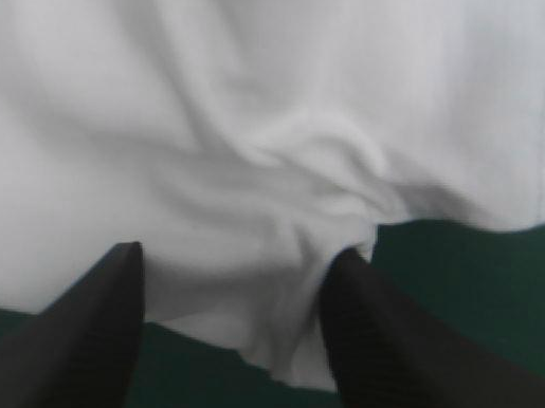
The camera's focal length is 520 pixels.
(1) What distance separates the white T-shirt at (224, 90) from the camera?
Solution: around 109 millimeters
(2) Are the gripper and the white T-shirt aligned to within 21 millimeters?
Solution: no
